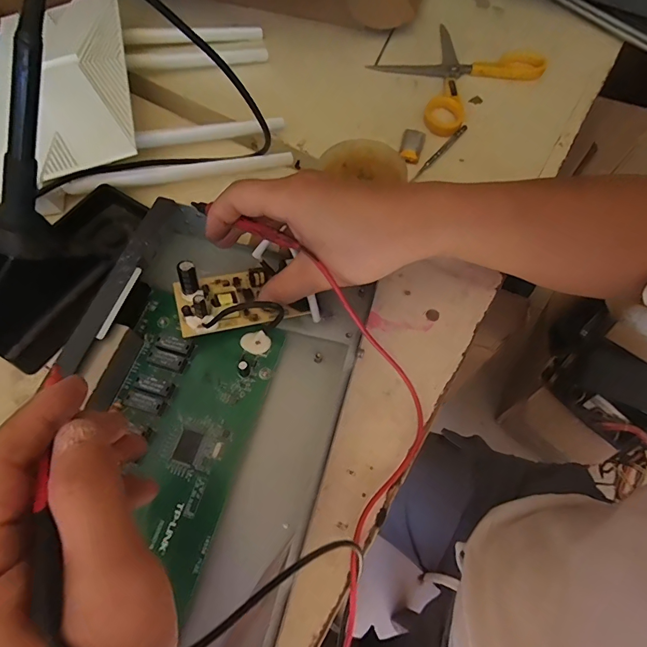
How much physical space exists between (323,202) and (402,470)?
175 millimetres

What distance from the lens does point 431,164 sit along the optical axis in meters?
0.395

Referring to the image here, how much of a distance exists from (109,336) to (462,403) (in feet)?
3.134

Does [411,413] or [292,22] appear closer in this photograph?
[411,413]

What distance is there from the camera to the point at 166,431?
0.886 feet

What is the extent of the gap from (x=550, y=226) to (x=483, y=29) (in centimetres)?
40.0

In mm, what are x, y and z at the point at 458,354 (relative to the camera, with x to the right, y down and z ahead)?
(100, 23, 305)

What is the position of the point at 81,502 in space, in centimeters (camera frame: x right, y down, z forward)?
(-7.9, 5.9, 13.5)

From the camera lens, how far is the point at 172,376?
285 mm

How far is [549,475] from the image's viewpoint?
495 mm

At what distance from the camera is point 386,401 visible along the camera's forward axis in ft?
0.954

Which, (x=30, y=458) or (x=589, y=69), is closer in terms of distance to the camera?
(x=30, y=458)

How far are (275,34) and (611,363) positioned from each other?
2.519 ft

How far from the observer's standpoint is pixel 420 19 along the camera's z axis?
480mm

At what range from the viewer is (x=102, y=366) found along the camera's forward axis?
26.1 centimetres

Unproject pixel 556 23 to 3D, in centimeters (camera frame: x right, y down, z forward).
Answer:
(28.0, -36.1, 49.6)

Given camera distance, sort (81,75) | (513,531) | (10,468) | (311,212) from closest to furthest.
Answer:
1. (10,468)
2. (311,212)
3. (81,75)
4. (513,531)

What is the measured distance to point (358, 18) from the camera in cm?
45.9

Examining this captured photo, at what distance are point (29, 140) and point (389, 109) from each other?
323 mm

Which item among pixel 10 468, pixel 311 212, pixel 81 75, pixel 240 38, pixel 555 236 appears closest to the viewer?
pixel 10 468

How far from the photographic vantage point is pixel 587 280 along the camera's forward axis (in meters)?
0.298

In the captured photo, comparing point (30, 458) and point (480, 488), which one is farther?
point (480, 488)

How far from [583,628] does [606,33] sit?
595 millimetres
